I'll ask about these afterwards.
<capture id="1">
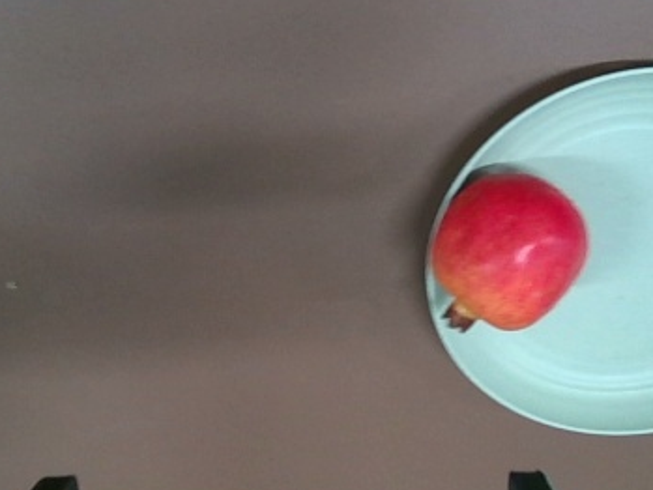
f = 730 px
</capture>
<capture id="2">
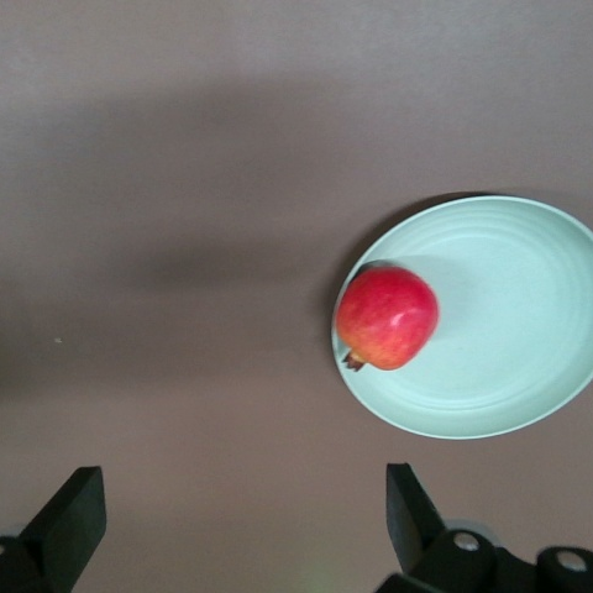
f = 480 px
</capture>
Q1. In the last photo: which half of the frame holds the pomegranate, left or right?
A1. right

